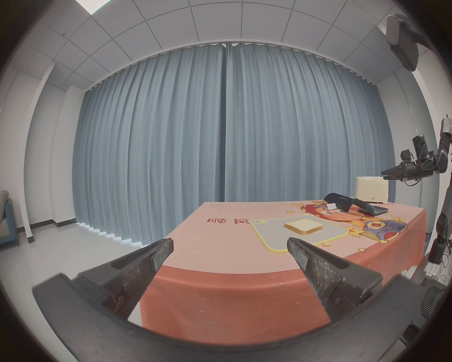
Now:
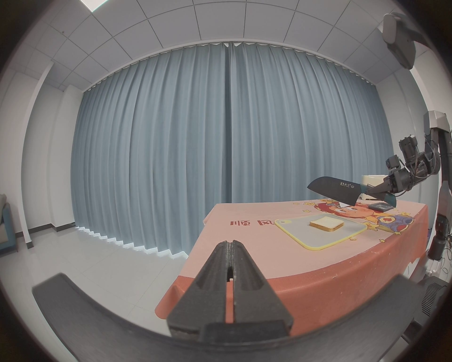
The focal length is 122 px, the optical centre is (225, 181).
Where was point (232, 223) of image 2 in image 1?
[209, 220]
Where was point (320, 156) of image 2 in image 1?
[315, 157]
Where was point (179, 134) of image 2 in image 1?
[175, 134]
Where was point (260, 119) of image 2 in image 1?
[255, 119]
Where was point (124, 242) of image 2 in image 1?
[122, 238]
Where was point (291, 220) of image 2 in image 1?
[268, 220]
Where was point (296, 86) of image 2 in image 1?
[293, 86]
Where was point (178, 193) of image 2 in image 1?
[174, 191]
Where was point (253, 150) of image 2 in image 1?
[247, 150]
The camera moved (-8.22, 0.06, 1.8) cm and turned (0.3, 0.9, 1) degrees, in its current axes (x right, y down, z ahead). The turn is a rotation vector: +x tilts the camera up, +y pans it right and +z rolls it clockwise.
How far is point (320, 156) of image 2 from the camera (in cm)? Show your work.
In image 1: (315, 157)
Lens distortion: too large to triangulate
Depth by eye ≈ 113.3 cm
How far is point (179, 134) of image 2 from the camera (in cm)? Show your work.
In image 1: (175, 134)
Lens distortion: too large to triangulate
Depth by eye ≈ 119.8 cm
